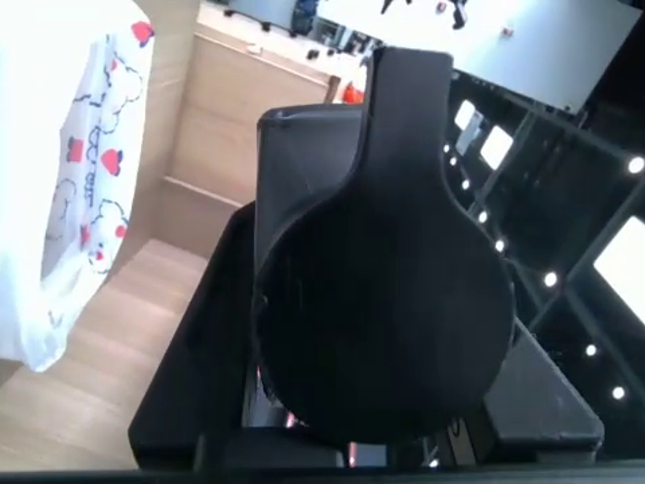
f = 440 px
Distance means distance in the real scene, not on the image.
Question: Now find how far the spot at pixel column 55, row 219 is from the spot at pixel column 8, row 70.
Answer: The real-world distance between the spot at pixel column 8, row 70 and the spot at pixel column 55, row 219 is approximately 0.222 meters.

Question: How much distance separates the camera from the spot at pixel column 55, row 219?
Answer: Measured from the camera, the spot at pixel column 55, row 219 is 0.475 meters away.

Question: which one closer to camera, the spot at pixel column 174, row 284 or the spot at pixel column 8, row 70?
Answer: Between the spot at pixel column 8, row 70 and the spot at pixel column 174, row 284, the nearer to the camera turns out to be the spot at pixel column 8, row 70.

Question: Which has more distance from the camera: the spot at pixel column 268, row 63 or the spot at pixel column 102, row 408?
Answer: Between the spot at pixel column 268, row 63 and the spot at pixel column 102, row 408, the one that lies farther from the camera is the spot at pixel column 268, row 63.

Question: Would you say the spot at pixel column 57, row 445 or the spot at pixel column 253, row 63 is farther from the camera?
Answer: Measured from the camera, the farther of the spot at pixel column 57, row 445 and the spot at pixel column 253, row 63 is the spot at pixel column 253, row 63.

